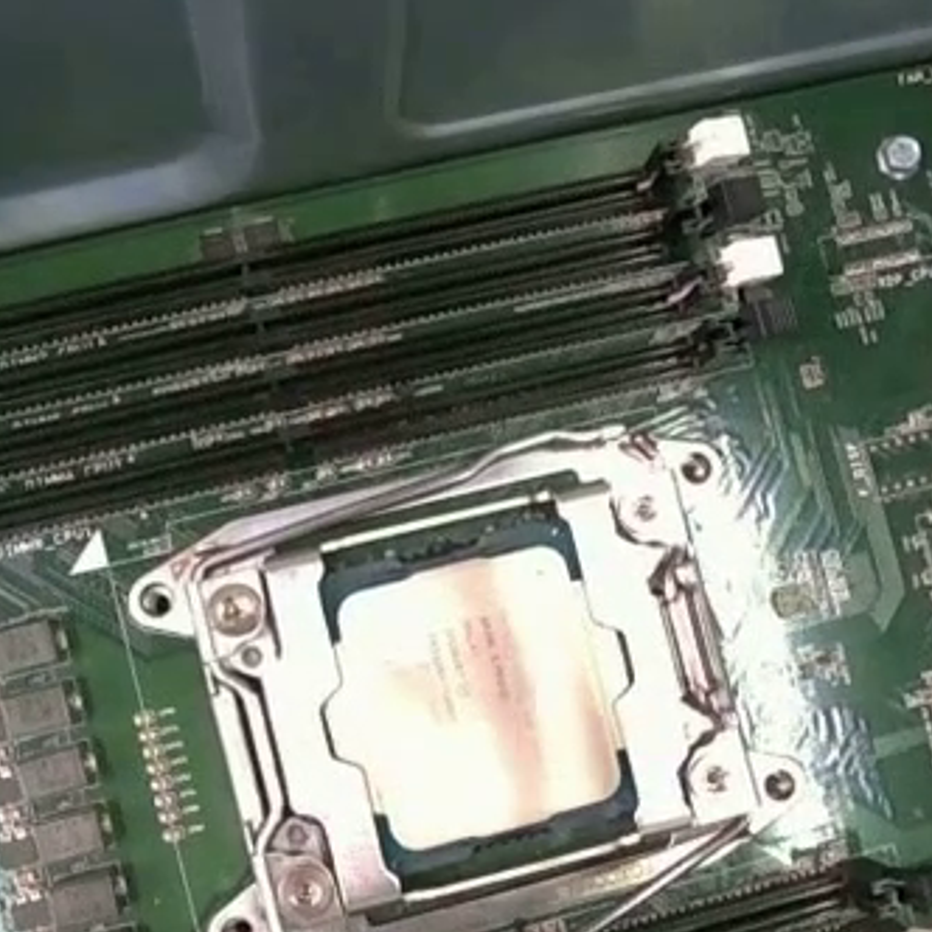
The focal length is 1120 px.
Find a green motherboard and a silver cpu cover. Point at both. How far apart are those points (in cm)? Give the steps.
Green motherboard: at (812, 357), depth ≈ 19.7 cm
Silver cpu cover: at (464, 663), depth ≈ 17.9 cm
Difference across the image ≈ 8.2 cm
Depth difference = 19.7 − 17.9 = 1.8 cm
Total distance = √(difference across the image² + depth difference²) = √(8.2² + 1.8²) = 8.4 cm
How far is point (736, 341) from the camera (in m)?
0.183
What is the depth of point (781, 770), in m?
0.191
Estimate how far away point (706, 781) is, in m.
0.184
